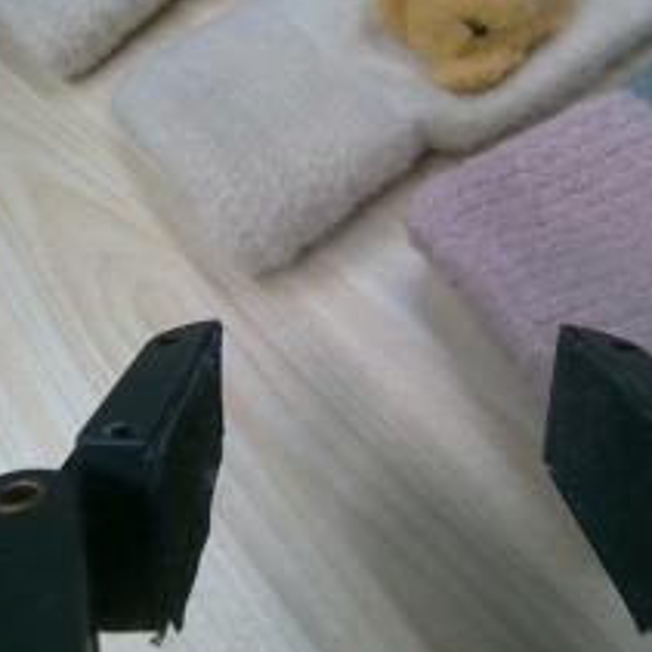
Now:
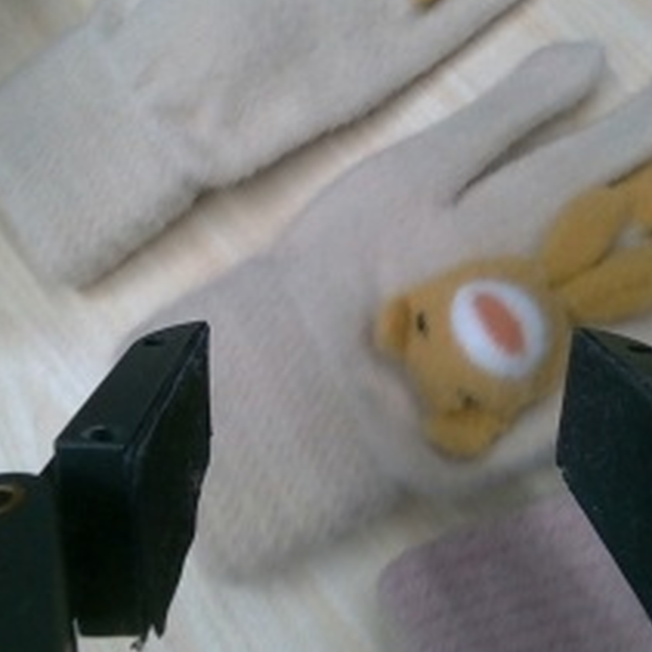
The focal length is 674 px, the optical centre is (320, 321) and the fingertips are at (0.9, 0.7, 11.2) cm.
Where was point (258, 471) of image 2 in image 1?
[263, 139]
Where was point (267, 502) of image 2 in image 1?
[276, 160]
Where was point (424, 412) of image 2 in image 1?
[433, 65]
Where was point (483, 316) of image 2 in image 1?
out of view
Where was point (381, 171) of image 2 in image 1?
out of view
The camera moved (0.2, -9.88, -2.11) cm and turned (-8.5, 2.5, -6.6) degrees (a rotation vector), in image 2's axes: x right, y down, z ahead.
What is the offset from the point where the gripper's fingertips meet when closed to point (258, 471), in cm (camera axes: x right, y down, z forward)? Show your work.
Same point in image 1: (263, 139)
Lens distortion: small
Corrected for the turn = (263, 139) rotated by (8.5, -2.5, 6.6) degrees = (258, 18)
Disparity in y = 18 − 471 = -453 px
Pixels from centre = 18 − 321 = -303 px
Depth = (focal length × move down − pixels from centre × move ahead) ÷ disparity = (674 × (-9.88) − (-303) × (-2.11)) ÷ (-453) = (-6659.12 − 639.33) ÷ (-453) = -7298.45 ÷ (-453) = 16.1 cm
Right of the camera = (x − centre x) × depth ÷ focal length = (258 − 320) × 16.1 ÷ 674 = -1.5 cm
Down from the camera = (y − centre y) × depth ÷ focal length = (471 − 321) × 16.1 ÷ 674 = 3.6 cm
From the fingertips = (right, down, depth) − fingertips = (-1.5, 3.6, 16.1) − (0.9, 0.7, 11.2) = (-2.4, 2.9, 4.9) cm
Would closing now pinch that exact spot? no
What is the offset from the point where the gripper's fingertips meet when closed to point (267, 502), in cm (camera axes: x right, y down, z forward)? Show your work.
Same point in image 1: (276, 160)
Lens distortion: small
Corrected for the turn = (276, 160) rotated by (8.5, -2.5, 6.6) degrees = (269, 43)
Disparity in y = 43 − 502 = -459 px
Pixels from centre = 43 − 321 = -278 px
Depth = (focal length × move down − pixels from centre × move ahead) ÷ disparity = (674 × (-9.88) − (-278) × (-2.11)) ÷ (-459) = (-6659.12 − 586.58) ÷ (-459) = -7245.7 ÷ (-459) = 15.8 cm
Right of the camera = (x − centre x) × depth ÷ focal length = (267 − 320) × 15.8 ÷ 674 = -1.2 cm
Down from the camera = (y − centre y) × depth ÷ focal length = (502 − 321) × 15.8 ÷ 674 = 4.2 cm
From the fingertips = (right, down, depth) − fingertips = (-1.2, 4.2, 15.8) − (0.9, 0.7, 11.2) = (-2.1, 3.5, 4.6) cm
Would closing now pinch that exact spot? no
